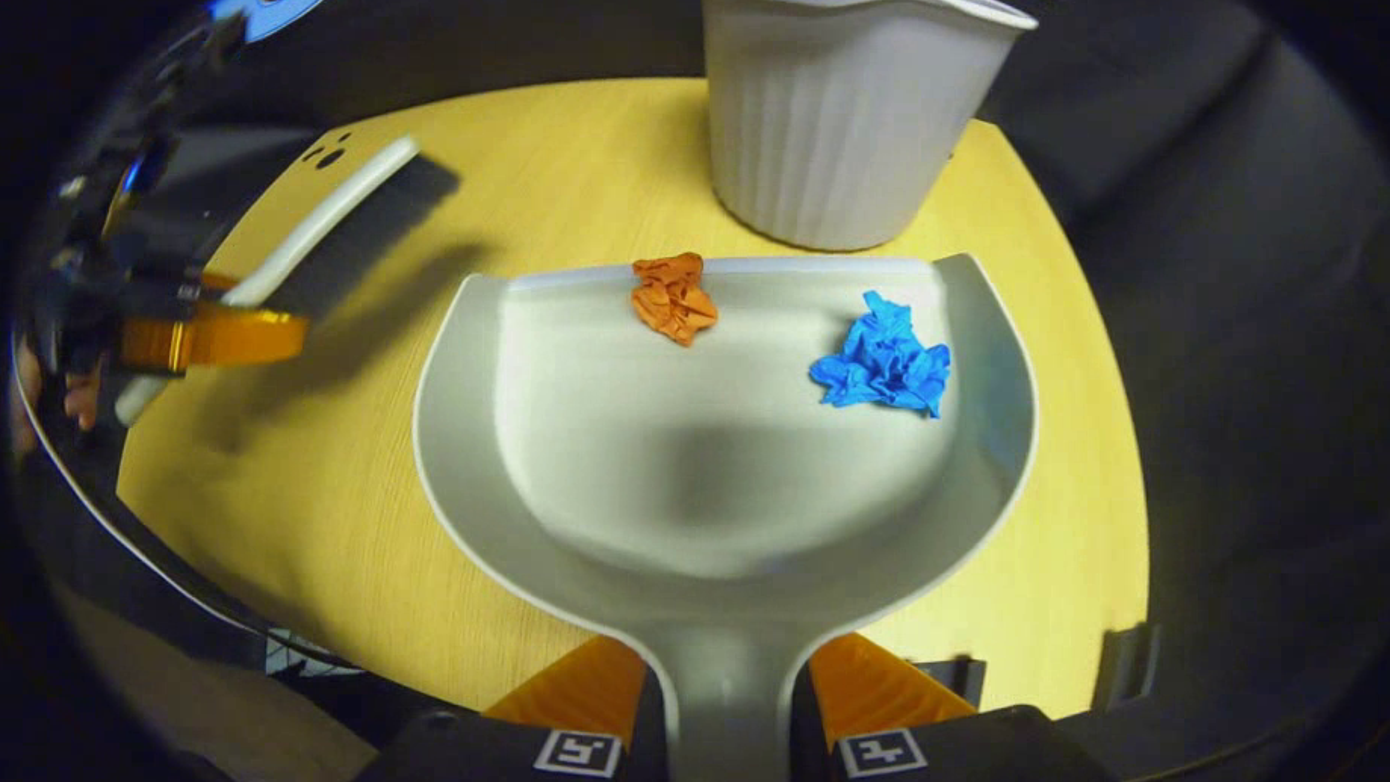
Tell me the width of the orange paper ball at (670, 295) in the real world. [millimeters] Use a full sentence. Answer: The orange paper ball at (670, 295) has a width of 28 mm.
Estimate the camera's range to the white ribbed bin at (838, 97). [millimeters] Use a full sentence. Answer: In this image, the depth of the white ribbed bin at (838, 97) is roughly 199 mm.
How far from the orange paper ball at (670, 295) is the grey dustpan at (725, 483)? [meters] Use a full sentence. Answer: A straight line from the grey dustpan at (725, 483) to the orange paper ball at (670, 295) would be 0.082 m long.
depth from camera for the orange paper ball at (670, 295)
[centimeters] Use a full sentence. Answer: In this image, the depth of the orange paper ball at (670, 295) is roughly 18.0 cm.
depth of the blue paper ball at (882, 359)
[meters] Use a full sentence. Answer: In camera coordinates, the blue paper ball at (882, 359) has a depth of 0.170 m.
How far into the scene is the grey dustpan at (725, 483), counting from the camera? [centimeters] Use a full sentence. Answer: Along the camera's viewing axis, the grey dustpan at (725, 483) is 16.5 cm out.
